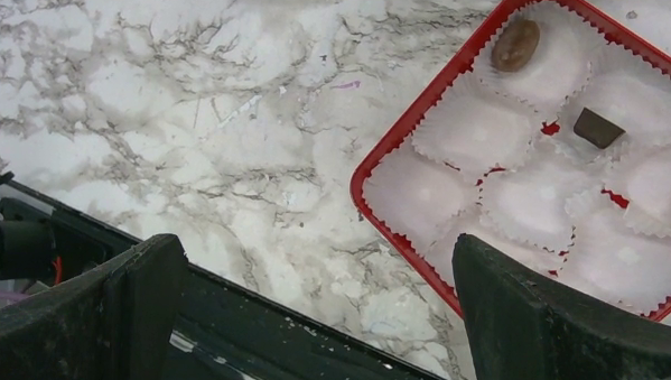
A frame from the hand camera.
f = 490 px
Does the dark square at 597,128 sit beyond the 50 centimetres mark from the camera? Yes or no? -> No.
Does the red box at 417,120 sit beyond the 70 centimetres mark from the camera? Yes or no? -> No.
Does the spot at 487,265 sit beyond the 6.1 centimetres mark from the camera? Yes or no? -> Yes.
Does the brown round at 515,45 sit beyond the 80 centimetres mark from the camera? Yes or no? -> No.
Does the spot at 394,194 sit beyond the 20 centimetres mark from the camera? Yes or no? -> Yes.
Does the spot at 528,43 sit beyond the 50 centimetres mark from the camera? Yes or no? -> No.
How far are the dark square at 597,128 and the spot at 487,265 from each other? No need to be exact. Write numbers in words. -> Twenty-two centimetres.
